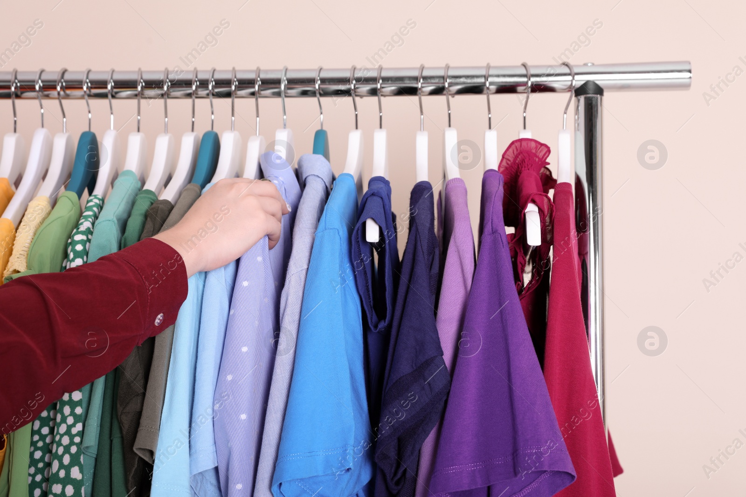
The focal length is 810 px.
How far away does the gray t-shirt at (161, 353) sit from the point where this was shot (cm)?

83 centimeters, roughly.

Tell which is farther away: the teal plastic hanger at (321, 132) or the white plastic hanger at (530, 208).

the teal plastic hanger

what is distance of the navy blue shirt at (376, 285) to the camera
[cm]

Around 89 centimeters.

How far apart are the gray t-shirt at (161, 353) and the burgundy top at (514, 205) in real space, point to point (cm)?

That's roughly 43 centimeters.

